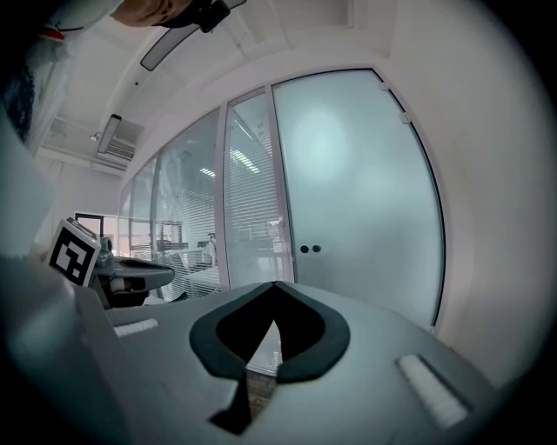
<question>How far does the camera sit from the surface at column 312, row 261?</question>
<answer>approx. 627 millimeters</answer>
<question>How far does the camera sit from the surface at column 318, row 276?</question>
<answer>approx. 608 millimeters</answer>
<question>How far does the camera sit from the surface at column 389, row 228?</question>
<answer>approx. 518 millimeters</answer>
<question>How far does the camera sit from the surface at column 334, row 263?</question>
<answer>approx. 591 millimeters</answer>
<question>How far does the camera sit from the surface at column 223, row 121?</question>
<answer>approx. 877 millimeters</answer>
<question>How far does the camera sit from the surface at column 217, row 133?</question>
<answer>approx. 881 millimeters</answer>
